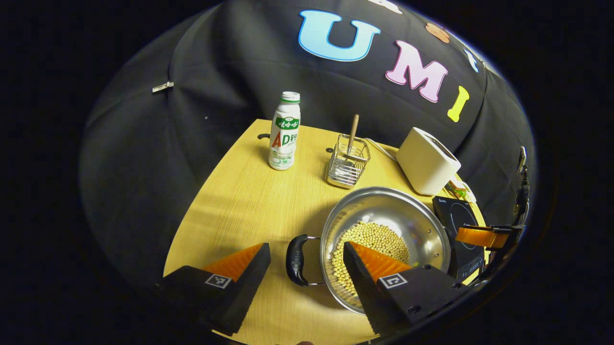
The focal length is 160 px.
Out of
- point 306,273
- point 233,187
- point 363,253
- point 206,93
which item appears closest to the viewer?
point 363,253

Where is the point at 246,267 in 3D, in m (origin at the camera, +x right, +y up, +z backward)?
(-0.045, -0.080, -0.091)

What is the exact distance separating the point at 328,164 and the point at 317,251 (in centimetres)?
27.1

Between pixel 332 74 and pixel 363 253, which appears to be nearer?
pixel 363 253

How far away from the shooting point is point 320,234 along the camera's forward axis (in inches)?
9.85

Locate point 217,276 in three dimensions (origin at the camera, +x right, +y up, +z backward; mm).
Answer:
(-59, -76, -68)

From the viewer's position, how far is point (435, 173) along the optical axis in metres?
0.332

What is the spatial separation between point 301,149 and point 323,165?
96mm

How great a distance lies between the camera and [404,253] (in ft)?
0.741

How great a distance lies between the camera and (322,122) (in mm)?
631

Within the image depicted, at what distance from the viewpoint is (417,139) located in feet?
1.362

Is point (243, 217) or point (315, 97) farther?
point (315, 97)

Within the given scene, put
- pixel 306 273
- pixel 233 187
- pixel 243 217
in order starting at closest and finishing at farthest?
pixel 306 273 → pixel 243 217 → pixel 233 187

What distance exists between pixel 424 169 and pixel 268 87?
64.3 centimetres

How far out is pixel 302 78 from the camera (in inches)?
18.78

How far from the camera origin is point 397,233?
0.264 metres

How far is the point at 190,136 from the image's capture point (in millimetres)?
526

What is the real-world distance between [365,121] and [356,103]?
4.23 inches

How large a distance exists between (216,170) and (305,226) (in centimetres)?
24.0

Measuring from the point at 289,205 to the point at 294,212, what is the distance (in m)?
0.018

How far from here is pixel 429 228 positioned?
0.226 meters

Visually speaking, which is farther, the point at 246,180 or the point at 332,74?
the point at 332,74

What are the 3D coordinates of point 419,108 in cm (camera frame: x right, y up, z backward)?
(57.2, 38.5, -54.2)
